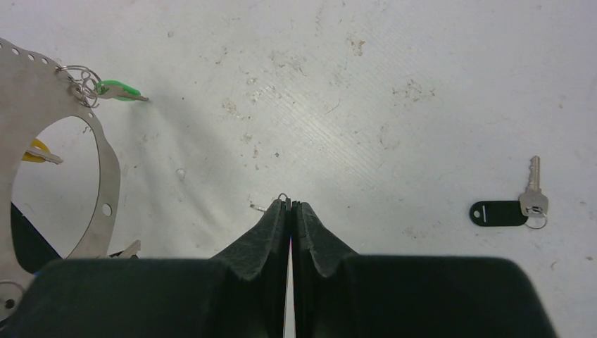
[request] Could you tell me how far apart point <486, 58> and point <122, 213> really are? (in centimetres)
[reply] 37.4cm.
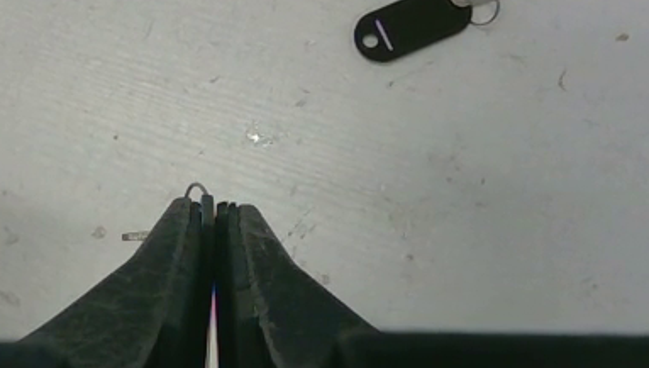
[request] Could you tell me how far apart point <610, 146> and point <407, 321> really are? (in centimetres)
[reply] 10.2cm.
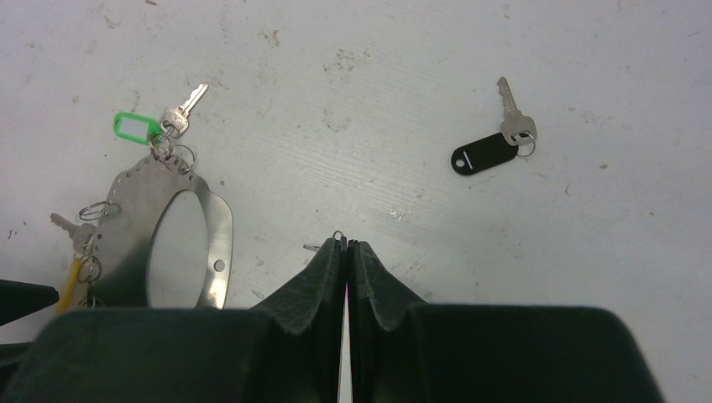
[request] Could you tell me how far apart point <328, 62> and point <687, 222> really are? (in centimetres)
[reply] 27.6cm.
